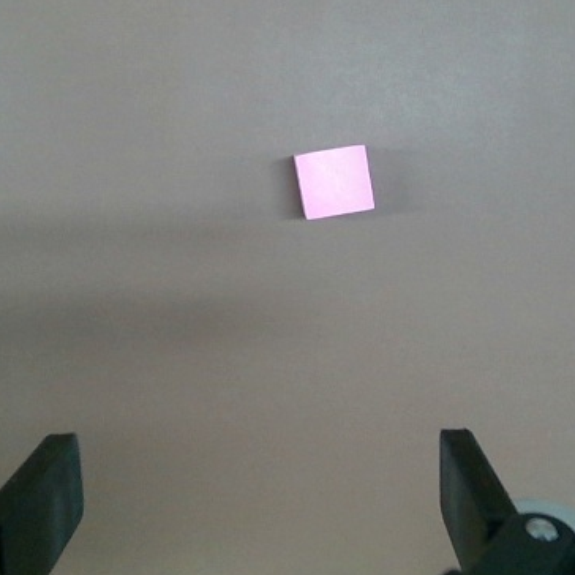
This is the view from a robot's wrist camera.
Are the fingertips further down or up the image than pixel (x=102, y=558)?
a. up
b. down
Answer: a. up
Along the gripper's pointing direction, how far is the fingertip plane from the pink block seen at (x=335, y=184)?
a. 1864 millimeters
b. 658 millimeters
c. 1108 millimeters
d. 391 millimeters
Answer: d. 391 millimeters
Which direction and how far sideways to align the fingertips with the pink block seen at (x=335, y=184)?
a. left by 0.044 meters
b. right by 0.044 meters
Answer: b. right by 0.044 meters
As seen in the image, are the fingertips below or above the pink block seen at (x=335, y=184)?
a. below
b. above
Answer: a. below
